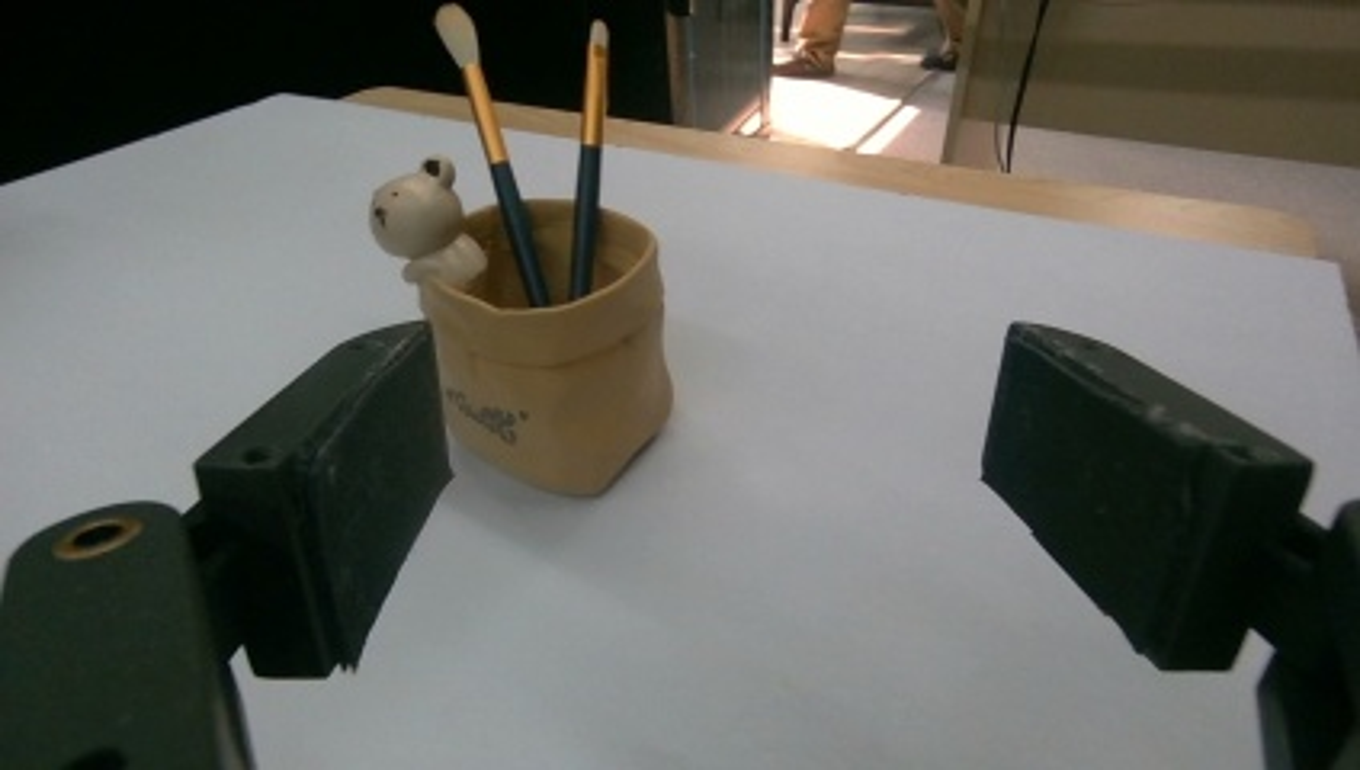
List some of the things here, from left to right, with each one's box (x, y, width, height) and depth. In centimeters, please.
- brown pen holder: [420, 199, 254, 295]; 21.0 cm
- makeup brush: [433, 3, 119, 305]; 23.7 cm
- makeup brush: [571, 19, 38, 279]; 23.8 cm

